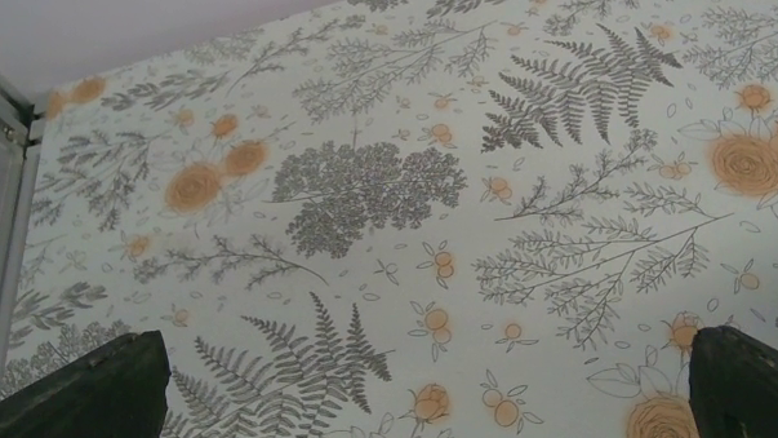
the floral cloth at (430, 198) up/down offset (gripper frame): down 4 inches
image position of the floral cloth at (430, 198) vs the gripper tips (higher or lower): higher
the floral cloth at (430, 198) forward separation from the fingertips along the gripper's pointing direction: 10 inches
